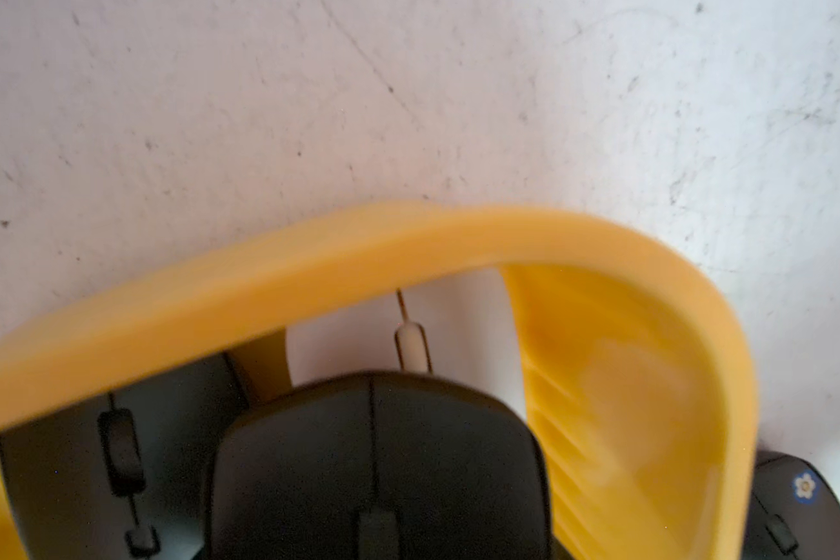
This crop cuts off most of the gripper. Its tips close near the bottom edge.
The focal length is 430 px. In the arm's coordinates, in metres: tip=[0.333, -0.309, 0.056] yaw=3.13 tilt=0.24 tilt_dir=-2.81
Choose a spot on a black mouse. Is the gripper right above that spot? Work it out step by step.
Black mouse: pixel (799, 553)
Going straight down, the gripper lands at: (380, 551)
Offset right in the picture ≈ 0.172 m
Offset up in the picture ≈ -0.067 m
Picture right, in the arm's axes = (cos(yaw), sin(yaw)) = (cos(3.13), sin(3.13)) = (-1.000, 0.012)
Picture up, in the arm's axes = (-sin(yaw), cos(yaw)) = (-0.012, -1.000)
Move = offset right × picture right + offset up × picture up = 0.172 × (-1.000, 0.012) + (-0.067) × (-0.012, -1.000) = (-0.171, 0.069) m
Target = tip + move = (0.333, -0.309) + (-0.171, 0.069) = (0.162, -0.240) m
Length of the move = √((-0.171)² + 0.069²) = 0.184 m
Lined up (within 0.02 m)? 0.184 ≥ 0.02, so no
